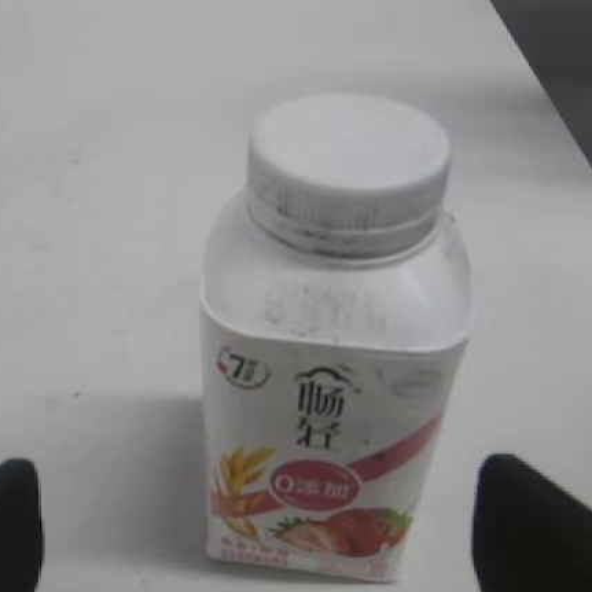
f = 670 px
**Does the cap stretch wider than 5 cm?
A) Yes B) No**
B) No

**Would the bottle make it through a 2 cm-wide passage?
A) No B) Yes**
A) No

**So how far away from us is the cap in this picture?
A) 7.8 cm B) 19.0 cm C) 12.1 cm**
C) 12.1 cm

